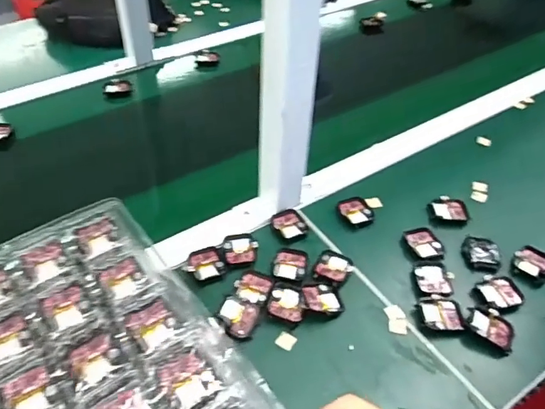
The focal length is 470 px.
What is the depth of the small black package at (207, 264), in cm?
52.8
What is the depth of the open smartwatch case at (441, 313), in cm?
48.5
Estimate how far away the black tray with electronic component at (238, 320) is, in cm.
47.7
